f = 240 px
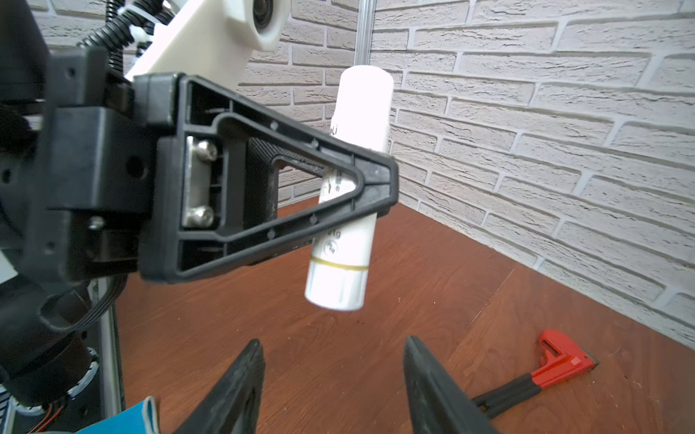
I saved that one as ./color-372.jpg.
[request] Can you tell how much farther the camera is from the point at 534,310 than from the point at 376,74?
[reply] 347 millimeters.
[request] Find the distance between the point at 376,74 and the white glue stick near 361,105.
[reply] 14 millimeters.
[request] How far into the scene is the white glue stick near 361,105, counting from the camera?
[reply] 95 millimeters.
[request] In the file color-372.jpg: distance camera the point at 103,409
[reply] 276 millimeters.
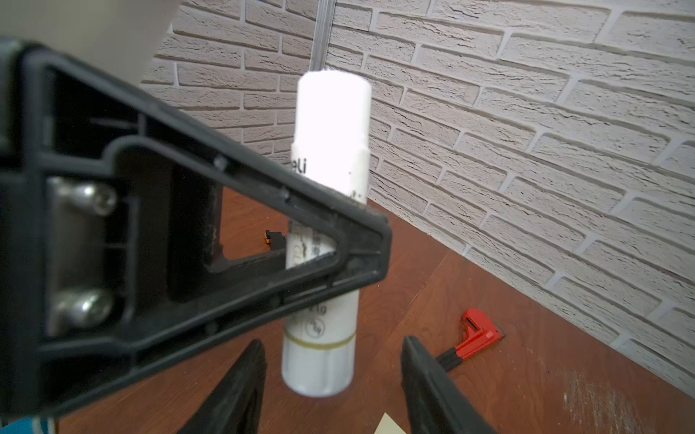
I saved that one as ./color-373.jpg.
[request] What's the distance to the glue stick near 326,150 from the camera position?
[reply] 69 millimeters.
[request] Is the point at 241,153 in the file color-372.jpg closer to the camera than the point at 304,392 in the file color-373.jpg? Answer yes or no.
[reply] No.
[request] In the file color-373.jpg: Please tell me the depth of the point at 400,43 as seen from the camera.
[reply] 616 millimeters.
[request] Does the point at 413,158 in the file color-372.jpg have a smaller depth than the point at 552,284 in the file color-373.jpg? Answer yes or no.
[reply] No.
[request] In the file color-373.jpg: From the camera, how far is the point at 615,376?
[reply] 420 millimeters.
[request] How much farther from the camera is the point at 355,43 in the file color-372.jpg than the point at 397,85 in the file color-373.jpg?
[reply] 100 millimeters.
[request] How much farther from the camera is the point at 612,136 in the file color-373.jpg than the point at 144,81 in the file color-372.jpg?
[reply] 351 millimeters.
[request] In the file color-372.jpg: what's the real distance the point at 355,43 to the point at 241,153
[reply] 808 millimeters.
